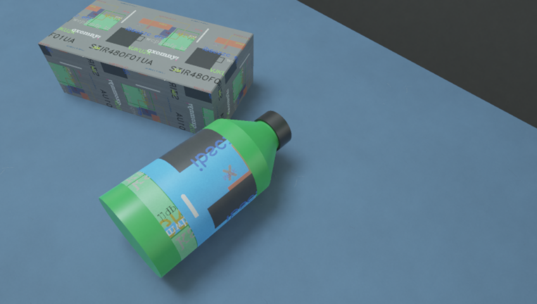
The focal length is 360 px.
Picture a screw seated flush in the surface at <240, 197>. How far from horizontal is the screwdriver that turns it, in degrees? 14
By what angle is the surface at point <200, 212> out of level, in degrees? 55
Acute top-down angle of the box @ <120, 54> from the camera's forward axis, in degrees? 72
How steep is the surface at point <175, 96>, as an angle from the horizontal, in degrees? 90
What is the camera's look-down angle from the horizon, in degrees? 51
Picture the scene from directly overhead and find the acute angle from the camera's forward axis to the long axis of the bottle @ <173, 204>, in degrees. 41
